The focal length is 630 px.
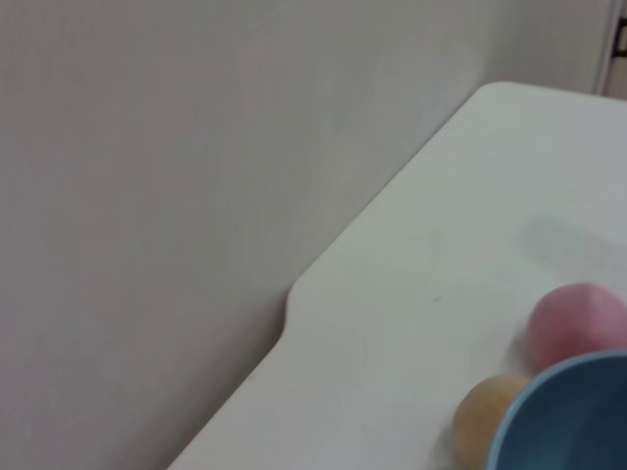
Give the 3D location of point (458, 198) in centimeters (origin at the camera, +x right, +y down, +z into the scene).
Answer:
(12.0, -3.1, 52.8)

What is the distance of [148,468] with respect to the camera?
0.379 m

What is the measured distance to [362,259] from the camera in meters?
0.478

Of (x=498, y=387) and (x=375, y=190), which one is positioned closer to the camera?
(x=498, y=387)

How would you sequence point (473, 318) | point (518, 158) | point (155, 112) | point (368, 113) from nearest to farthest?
point (155, 112), point (473, 318), point (368, 113), point (518, 158)

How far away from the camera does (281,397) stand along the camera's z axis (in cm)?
38.5

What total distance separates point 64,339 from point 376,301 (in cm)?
21.5

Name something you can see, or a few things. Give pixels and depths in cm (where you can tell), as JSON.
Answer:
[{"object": "pink ball", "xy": [585, 323], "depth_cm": 35.3}, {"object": "blue bowl", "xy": [581, 431]}]

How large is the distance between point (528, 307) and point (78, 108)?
304 millimetres

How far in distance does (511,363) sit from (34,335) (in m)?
0.268

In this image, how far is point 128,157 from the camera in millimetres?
299

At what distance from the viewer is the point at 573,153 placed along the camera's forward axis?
0.562 metres

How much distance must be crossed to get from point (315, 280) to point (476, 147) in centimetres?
22.4

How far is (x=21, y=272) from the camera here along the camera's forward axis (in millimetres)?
269

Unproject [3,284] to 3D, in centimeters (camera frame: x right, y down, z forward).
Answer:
(-12.8, 2.0, 26.3)

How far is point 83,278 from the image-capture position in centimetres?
29.8

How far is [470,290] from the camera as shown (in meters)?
0.441

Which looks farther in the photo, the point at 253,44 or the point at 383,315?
the point at 383,315
